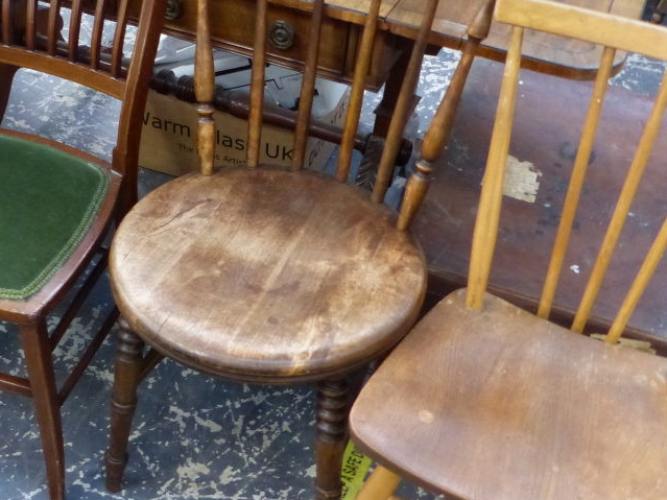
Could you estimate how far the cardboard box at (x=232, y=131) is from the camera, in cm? 182.6 cm.
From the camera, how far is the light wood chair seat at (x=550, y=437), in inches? 42.7 in.
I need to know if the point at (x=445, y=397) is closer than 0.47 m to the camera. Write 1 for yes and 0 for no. 0
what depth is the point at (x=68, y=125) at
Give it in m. 2.078 m.
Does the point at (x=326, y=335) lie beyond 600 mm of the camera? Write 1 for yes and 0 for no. 1
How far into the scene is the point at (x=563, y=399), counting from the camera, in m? 1.124 m.
